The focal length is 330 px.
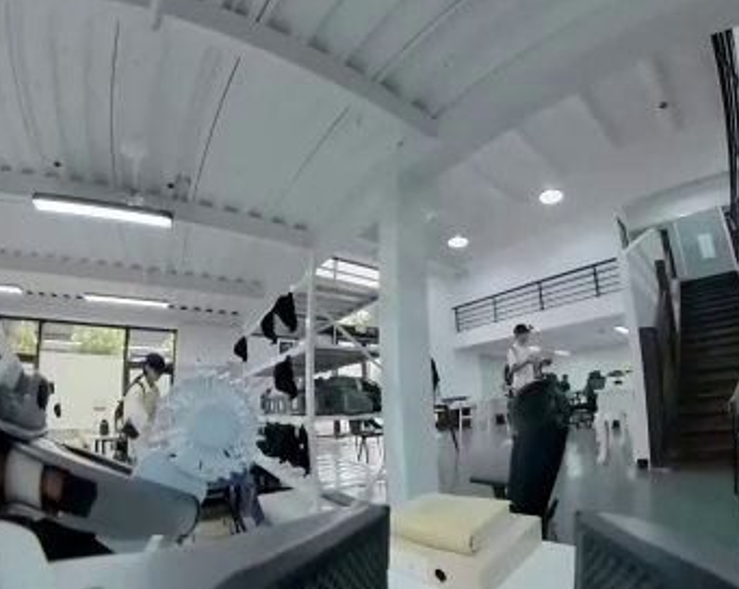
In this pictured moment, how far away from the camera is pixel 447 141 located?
1.929 meters

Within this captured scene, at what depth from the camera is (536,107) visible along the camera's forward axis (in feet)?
5.062

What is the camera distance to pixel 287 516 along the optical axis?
247.2cm

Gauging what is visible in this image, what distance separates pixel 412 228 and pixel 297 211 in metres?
1.463

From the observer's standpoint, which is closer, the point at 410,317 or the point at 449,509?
the point at 449,509

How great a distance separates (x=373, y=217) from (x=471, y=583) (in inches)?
103.95

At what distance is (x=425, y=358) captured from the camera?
196.6cm

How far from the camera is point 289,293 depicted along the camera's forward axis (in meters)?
2.208

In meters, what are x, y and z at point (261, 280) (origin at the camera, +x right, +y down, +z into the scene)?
(-1.567, -0.219, 4.946)

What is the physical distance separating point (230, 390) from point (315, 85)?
1.932 meters

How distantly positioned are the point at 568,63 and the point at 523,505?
1.926 metres

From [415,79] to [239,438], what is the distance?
2131mm

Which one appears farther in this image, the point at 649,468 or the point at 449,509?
the point at 649,468

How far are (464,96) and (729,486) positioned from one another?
3096mm

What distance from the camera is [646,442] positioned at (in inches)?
72.46

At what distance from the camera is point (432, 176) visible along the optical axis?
2.256m

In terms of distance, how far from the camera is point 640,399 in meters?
1.988

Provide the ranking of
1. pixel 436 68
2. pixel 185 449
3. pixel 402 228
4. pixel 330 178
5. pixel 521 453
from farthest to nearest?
pixel 330 178 > pixel 402 228 > pixel 436 68 > pixel 521 453 > pixel 185 449

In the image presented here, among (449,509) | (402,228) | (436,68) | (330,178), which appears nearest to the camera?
(449,509)

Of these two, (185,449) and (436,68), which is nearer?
(185,449)

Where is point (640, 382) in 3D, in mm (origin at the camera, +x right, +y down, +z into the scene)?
(2238, 692, 2026)

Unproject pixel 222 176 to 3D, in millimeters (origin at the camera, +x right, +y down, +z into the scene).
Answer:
(-1229, -965, 2750)

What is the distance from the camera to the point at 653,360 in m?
1.963
